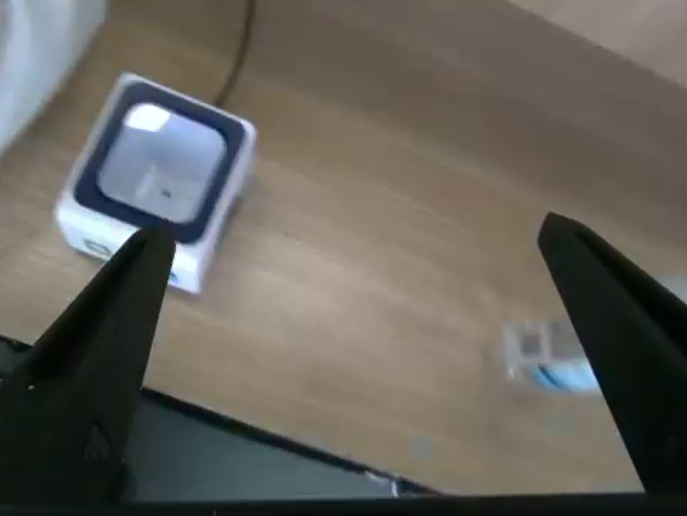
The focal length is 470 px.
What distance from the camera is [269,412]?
1.081 feet

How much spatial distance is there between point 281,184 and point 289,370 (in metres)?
0.15

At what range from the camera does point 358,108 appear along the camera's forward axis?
0.42 m

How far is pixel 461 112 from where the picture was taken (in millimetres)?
451

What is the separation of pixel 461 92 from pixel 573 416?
307 millimetres

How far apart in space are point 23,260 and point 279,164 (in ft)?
0.66

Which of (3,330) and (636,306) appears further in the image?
(3,330)

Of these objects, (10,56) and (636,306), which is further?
(10,56)

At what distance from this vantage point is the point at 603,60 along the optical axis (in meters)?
0.52

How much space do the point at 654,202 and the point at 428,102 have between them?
0.25m

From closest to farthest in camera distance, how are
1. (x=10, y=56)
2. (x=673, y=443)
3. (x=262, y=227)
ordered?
(x=673, y=443) → (x=10, y=56) → (x=262, y=227)

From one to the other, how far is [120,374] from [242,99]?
34.7 cm

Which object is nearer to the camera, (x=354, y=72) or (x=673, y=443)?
(x=673, y=443)

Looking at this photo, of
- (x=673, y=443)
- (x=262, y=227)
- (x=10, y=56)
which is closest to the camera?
(x=673, y=443)

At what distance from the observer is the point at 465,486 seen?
1.171ft

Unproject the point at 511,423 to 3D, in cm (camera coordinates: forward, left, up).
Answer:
(37.9, -13.3, -13.1)

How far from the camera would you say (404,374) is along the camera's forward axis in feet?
1.20

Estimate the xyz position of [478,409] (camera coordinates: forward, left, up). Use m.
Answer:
(0.374, -0.106, -0.119)

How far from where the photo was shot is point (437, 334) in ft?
1.25

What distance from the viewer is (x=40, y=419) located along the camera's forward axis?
0.212ft

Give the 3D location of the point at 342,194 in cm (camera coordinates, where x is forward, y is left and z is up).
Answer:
(39.2, 0.1, 5.3)

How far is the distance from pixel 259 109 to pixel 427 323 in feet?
0.74

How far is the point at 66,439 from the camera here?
6.6 centimetres
